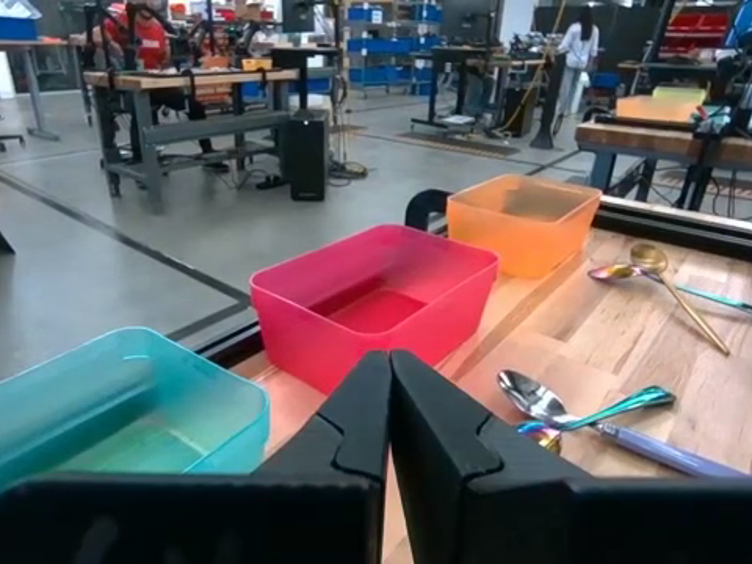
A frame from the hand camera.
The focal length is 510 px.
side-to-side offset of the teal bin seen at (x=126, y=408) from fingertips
left by 14.6cm
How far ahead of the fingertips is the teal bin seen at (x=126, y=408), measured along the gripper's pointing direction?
about 16.9cm
